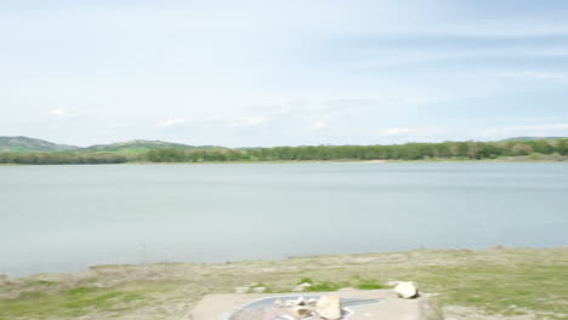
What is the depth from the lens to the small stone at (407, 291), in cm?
749.2
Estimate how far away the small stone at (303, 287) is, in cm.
971.1
